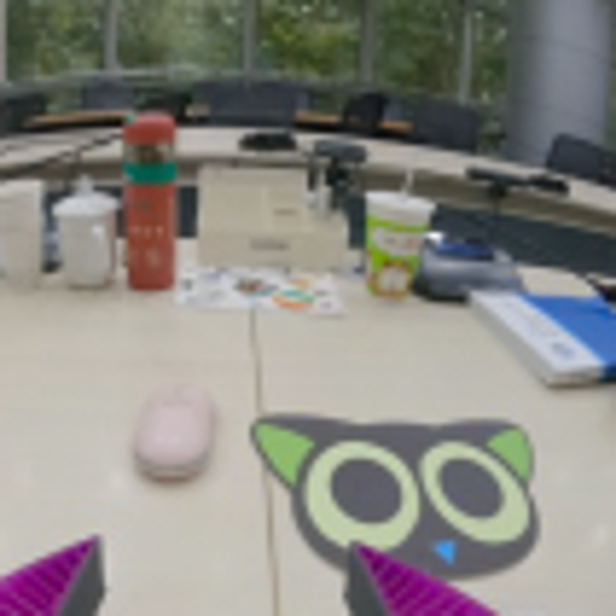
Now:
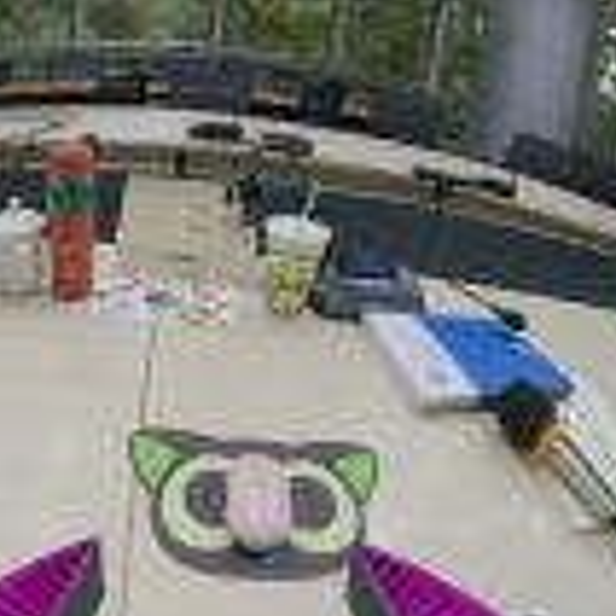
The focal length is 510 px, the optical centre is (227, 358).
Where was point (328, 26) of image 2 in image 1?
[355, 46]
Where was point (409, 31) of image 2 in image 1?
[433, 47]
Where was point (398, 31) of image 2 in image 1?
[422, 48]
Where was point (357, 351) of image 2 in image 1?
[470, 331]
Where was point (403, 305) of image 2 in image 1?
[505, 286]
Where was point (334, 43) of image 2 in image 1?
[363, 62]
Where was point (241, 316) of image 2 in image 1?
[344, 300]
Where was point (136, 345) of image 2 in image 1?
[236, 331]
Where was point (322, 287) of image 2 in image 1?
[426, 267]
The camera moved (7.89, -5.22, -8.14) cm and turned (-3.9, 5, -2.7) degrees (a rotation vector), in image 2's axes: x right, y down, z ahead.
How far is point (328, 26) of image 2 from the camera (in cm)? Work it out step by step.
In image 1: (355, 46)
Lens distortion: too large to triangulate
Estimated depth ≈ 446.8 cm
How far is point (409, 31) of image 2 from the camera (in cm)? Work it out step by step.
In image 1: (433, 47)
Lens distortion: too large to triangulate
Estimated depth ≈ 450.7 cm
